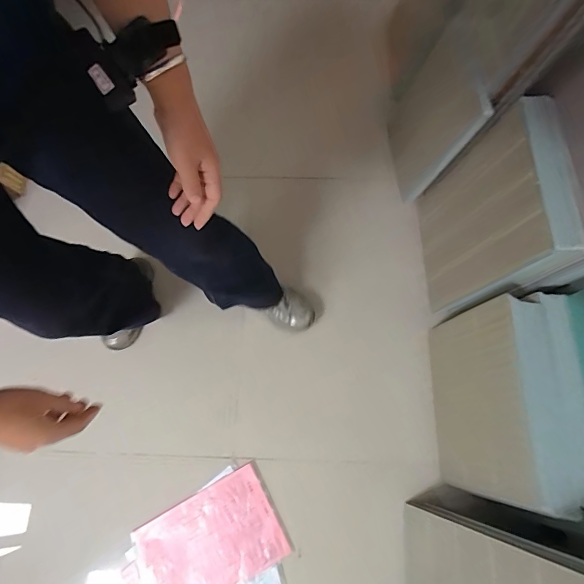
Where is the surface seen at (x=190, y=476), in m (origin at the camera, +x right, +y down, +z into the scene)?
(-0.245, 0.445, 0.942)

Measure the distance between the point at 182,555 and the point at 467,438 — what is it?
2.250ft

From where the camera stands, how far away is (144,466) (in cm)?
95.5

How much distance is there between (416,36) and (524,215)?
75.7 cm

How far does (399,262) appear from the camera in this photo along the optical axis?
121.8cm

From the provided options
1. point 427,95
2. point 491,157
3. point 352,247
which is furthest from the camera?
point 352,247

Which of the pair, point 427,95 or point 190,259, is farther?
point 427,95

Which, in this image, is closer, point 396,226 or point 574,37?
point 574,37

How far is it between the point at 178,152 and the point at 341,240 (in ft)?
3.462

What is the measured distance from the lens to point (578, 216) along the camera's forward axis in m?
0.675

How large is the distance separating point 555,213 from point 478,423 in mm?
434

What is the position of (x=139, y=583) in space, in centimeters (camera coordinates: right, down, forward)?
(-34.4, 65.8, 88.0)

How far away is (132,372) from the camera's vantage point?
3.380ft

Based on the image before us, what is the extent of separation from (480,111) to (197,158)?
2.305 ft

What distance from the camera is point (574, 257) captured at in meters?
0.687

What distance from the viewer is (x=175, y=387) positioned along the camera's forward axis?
102.9 cm

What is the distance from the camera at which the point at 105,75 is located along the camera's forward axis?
38.2cm

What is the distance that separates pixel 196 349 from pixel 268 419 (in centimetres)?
26.8

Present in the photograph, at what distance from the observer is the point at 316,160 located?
200.4cm

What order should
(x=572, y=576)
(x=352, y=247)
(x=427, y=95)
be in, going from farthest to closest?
(x=352, y=247)
(x=427, y=95)
(x=572, y=576)

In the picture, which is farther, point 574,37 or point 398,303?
point 398,303

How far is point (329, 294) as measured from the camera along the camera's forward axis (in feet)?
4.375

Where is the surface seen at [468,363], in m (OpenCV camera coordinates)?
(0.386, 0.156, 0.856)
